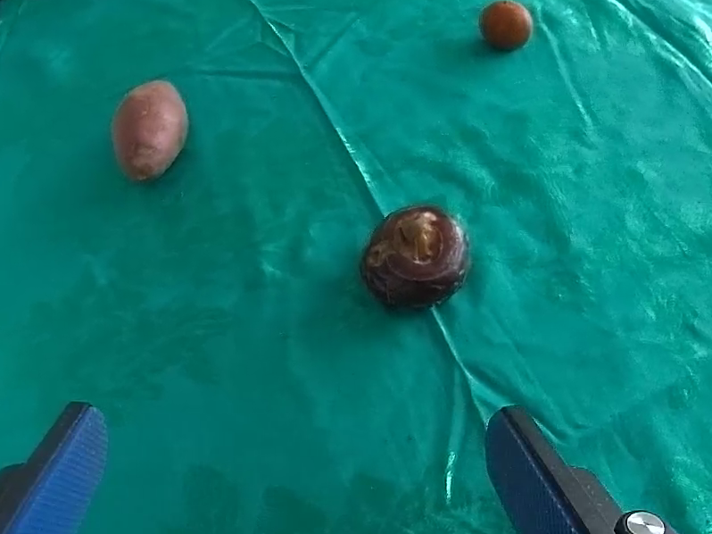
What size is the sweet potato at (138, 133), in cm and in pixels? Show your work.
True span: about 4.0 cm
Edges: (112, 140), (188, 121)
Span in the image = sqrt((188 - 112)^2 + (140 - 121)^2) = 78 px
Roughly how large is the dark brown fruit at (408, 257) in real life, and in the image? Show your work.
True span: about 4.2 cm
Edges: (361, 263), (469, 250)
Span in the image = sqrt((469 - 361)^2 + (263 - 250)^2) = 109 px
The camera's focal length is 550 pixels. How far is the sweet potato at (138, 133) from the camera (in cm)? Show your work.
Depth = focal length * true span / span in the image = 550 * 4.0 / 78 = 28.2 cm
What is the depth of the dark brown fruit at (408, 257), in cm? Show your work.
Depth = focal length * true span / span in the image = 550 * 4.2 / 109 = 21.2 cm
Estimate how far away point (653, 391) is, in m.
0.174
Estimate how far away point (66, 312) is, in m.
0.246
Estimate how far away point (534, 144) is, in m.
0.251
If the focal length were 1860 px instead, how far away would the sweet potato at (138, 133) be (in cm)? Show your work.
Depth = focal length * true span / span in the image = 1860 * 4.0 / 78 = 95.4 cm
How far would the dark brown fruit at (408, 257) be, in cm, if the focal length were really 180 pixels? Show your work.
Depth = focal length * true span / span in the image = 180 * 4.2 / 109 = 6.9 cm
